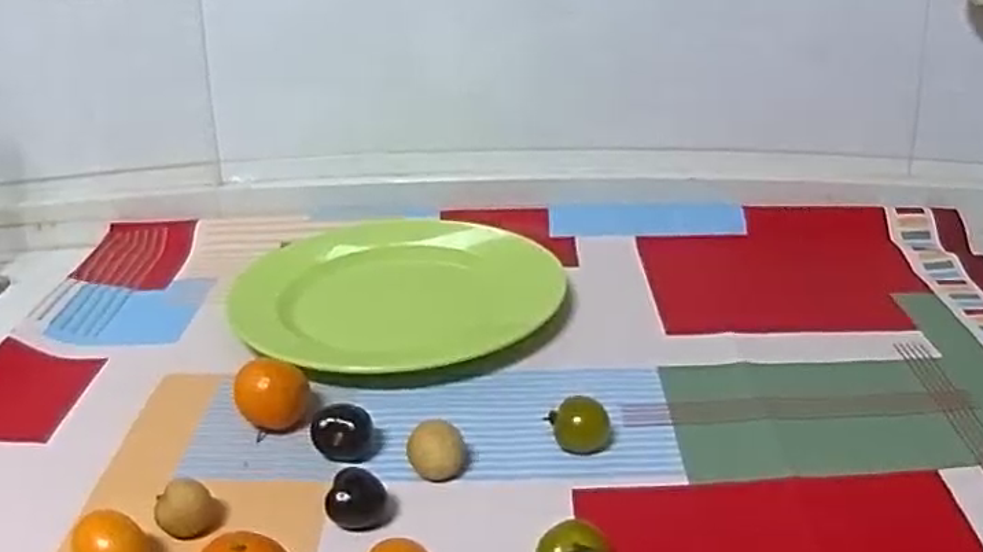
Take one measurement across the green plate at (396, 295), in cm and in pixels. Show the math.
Physical size ≈ 22.1 cm
Edge pixels: (225, 302), (568, 294)
Apparent size = √((568 - 225)² + (302 - 294)²) = 343 px
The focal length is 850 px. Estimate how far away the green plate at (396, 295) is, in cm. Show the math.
Distance from the camera = focal length × physical size / apparent size = 850 × 22.1 / 343 = 54.8 cm
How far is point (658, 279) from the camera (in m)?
0.58
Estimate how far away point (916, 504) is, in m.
0.37
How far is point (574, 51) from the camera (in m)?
0.62
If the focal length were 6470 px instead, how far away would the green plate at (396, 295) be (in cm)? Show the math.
Distance from the camera = focal length × physical size / apparent size = 6470 × 22.1 / 343 = 416.9 cm
